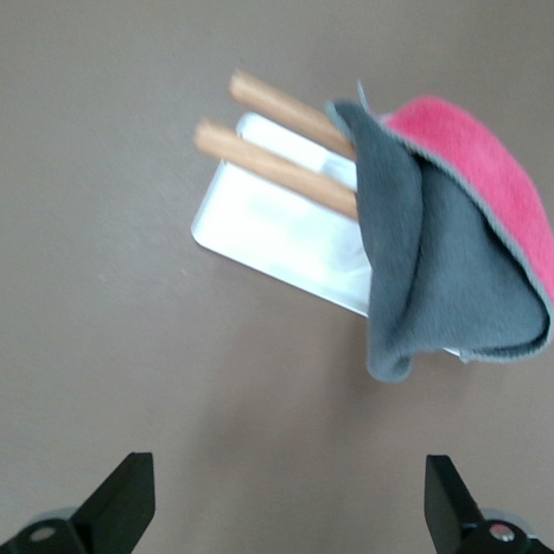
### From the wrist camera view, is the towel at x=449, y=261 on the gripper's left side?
nope

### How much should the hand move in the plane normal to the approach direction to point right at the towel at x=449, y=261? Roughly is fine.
right: 7 cm; up: 7 cm

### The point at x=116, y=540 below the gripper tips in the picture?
yep

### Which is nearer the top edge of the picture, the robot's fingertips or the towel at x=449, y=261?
the towel at x=449, y=261

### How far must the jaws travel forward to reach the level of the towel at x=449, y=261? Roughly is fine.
roughly 5 cm

